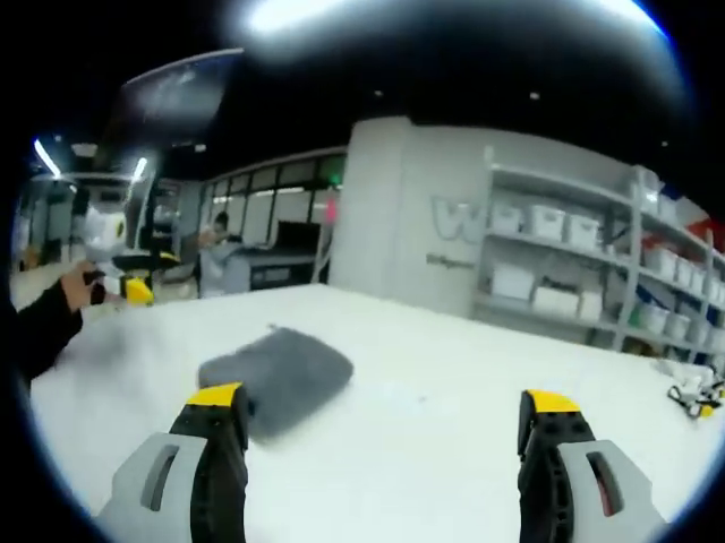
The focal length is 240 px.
Operator: At what distance from the camera does point (583, 283) appear? Round it. Answer in a sentence.
Robot: I'd say 1.9 metres.
Operator: Could you estimate how far point (267, 431) is from the camera? Round it. Tell me briefly.
Robot: Looks like 0.2 metres.
Operator: In this picture, how far from the camera is point (392, 246)? Round it. Answer in a sentence.
Robot: I'd say 2.9 metres.
Operator: Length of the straight line joining point (392, 246) and point (571, 261)? Round it. Answer in a sentence.
Robot: They're about 2.1 metres apart.
Operator: Can you tell if point (298, 328) is more than 0.4 metres away from the camera? Return a boolean.
Robot: true
Operator: In this picture, how far from the camera is point (374, 354)? Round it. Tell me briefly.
Robot: About 0.5 metres from the camera.
Operator: So how far is point (374, 354) from point (298, 328)? Round it. Tell me briefly.
Robot: Just about 0.2 metres.
Operator: Please determine how far apart point (242, 276) and point (267, 431) are. Round it. Tell me briefly.
Robot: About 2.3 metres, straight-line.
